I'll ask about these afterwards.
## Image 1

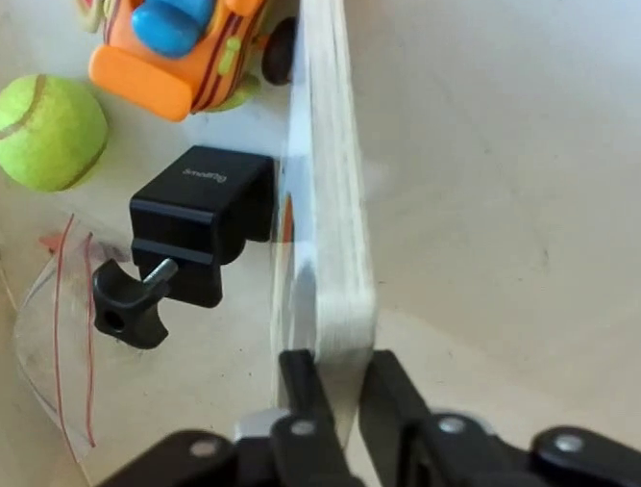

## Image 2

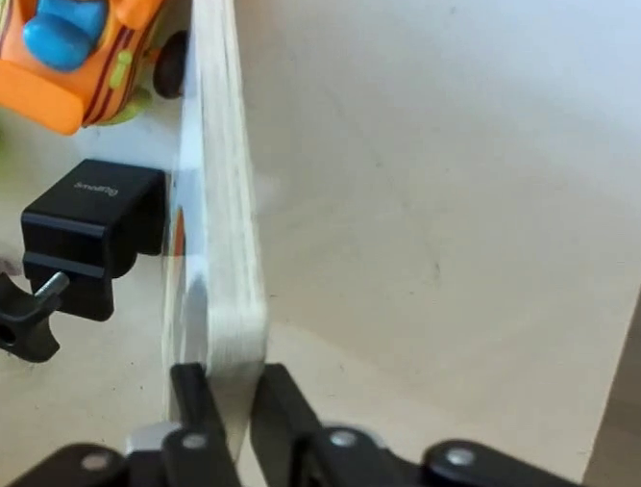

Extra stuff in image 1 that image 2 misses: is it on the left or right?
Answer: left
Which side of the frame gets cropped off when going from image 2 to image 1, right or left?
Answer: right
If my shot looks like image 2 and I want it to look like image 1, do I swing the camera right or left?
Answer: left
